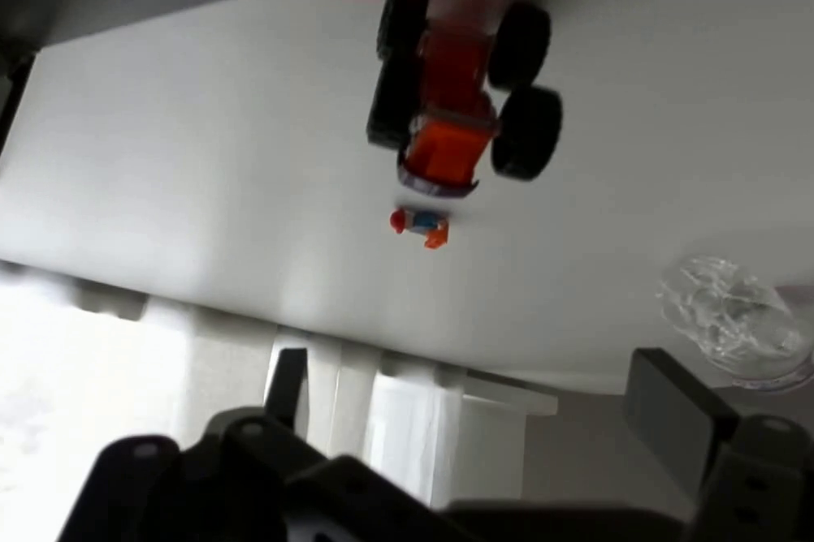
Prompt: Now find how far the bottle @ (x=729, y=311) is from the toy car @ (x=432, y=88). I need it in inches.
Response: 10.3 in

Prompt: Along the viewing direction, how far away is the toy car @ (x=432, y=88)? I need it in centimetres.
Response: 16.9 cm

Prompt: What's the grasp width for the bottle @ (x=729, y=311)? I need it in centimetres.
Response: 5.6 cm

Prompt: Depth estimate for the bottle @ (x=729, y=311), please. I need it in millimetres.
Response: 337 mm

